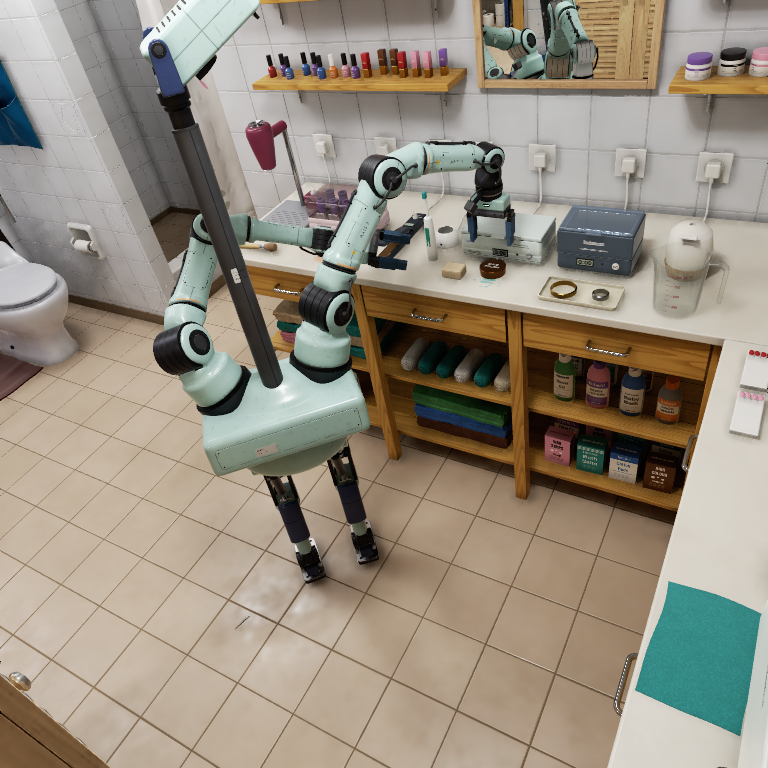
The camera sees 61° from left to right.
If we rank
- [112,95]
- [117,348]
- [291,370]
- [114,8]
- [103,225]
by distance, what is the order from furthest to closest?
[112,95], [114,8], [117,348], [103,225], [291,370]

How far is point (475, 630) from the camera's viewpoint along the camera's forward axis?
1.935 meters

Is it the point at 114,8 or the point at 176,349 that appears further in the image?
the point at 114,8

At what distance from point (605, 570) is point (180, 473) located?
164.1 cm

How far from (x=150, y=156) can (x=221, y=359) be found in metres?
3.330

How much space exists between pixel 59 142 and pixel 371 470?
204.2 cm

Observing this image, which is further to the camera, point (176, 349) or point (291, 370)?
point (291, 370)

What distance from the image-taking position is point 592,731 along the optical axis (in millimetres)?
1681

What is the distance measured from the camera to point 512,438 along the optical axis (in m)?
2.300

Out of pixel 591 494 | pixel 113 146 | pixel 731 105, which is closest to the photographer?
pixel 731 105

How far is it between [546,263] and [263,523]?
1.344 meters

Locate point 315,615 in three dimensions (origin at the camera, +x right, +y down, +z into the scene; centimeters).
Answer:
(-21.6, 73.1, 205.7)

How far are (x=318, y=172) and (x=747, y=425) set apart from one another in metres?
1.766

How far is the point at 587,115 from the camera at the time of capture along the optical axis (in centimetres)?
185.0

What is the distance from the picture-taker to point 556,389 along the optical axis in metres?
1.998

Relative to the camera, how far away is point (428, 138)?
214.3 centimetres

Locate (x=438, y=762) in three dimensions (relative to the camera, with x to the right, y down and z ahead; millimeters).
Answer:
(141, 978, 1685)

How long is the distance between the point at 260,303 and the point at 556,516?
6.596ft

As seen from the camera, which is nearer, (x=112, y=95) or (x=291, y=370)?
(x=291, y=370)

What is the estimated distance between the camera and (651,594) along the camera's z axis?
1.931 m

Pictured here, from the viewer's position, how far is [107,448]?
110.92 inches

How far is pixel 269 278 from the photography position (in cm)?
215.9

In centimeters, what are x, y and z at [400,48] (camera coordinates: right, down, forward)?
(5.0, -102.5, 199.2)
